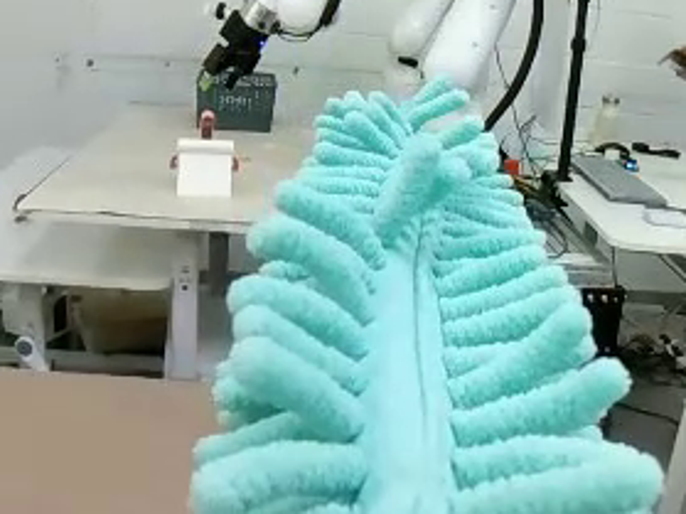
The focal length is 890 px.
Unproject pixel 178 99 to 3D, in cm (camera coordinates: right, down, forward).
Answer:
(-58.6, -56.2, 308.9)

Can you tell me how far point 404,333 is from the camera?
0.131 metres

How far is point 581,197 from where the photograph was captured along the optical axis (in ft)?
6.226

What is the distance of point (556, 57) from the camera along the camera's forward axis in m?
2.436

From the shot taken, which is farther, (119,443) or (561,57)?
(561,57)

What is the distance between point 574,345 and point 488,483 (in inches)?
1.36

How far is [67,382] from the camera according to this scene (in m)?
0.730

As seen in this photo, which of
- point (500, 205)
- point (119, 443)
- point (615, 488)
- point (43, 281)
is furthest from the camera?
point (43, 281)

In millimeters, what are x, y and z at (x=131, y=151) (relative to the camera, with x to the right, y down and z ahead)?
(-484, -245, 1987)

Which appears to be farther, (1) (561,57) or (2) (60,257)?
(1) (561,57)

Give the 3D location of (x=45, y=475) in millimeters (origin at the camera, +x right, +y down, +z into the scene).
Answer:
(-213, 154, 595)

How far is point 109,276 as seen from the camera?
1.622 m

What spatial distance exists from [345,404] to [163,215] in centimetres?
145.8

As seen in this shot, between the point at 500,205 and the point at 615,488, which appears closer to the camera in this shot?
the point at 615,488

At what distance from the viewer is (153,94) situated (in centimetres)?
308.0

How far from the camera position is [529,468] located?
0.104 meters

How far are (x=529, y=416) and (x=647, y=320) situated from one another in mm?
3463

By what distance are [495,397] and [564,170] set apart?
2.019m

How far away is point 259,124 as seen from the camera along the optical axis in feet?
6.895

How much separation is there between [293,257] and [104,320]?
2.318 m

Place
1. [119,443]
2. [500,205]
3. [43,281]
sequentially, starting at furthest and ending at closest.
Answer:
[43,281] → [119,443] → [500,205]

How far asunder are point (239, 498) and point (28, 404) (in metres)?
0.645

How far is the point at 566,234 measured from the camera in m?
1.803
